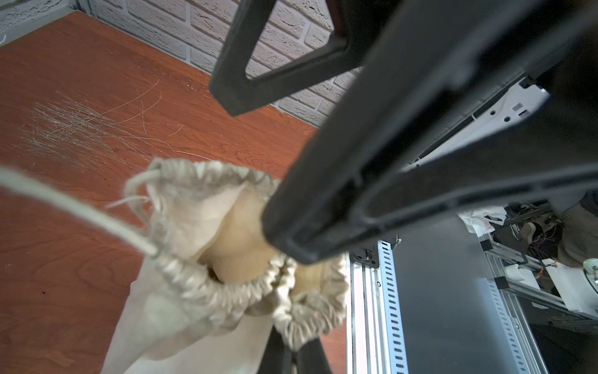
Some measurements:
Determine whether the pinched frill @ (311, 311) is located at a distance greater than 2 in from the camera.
Yes

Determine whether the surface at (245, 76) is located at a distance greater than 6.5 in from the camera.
No

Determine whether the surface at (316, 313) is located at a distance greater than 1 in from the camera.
Yes

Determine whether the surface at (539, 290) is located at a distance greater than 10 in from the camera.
Yes

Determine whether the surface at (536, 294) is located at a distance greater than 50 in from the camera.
No

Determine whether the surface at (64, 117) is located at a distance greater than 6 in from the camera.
Yes

